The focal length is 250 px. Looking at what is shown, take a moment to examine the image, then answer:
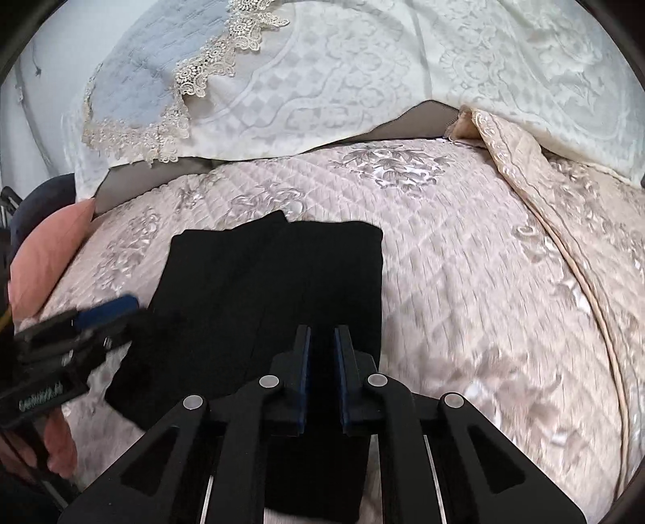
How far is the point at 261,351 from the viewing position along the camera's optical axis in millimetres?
145

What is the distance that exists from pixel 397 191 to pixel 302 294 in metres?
0.16

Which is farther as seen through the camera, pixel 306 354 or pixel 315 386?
pixel 315 386

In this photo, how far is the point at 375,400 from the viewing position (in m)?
0.07

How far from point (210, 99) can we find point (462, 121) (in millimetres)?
450

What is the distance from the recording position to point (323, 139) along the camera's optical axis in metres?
0.37

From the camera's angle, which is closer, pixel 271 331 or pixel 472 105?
pixel 271 331

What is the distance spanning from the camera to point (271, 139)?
0.39m

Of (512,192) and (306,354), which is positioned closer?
(306,354)

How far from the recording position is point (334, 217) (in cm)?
24.4

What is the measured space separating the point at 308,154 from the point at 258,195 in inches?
4.92

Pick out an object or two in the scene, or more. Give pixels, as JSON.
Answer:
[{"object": "pink cushion", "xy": [44, 258]}]

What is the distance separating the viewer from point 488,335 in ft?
0.43

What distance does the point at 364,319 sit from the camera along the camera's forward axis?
148 mm

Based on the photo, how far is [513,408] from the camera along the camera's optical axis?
9.4cm

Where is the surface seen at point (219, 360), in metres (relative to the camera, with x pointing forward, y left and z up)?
(0.148, 0.068, -0.060)

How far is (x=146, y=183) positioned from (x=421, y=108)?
0.64 metres

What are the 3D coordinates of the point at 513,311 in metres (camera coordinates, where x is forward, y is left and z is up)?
(0.134, -0.136, -0.029)
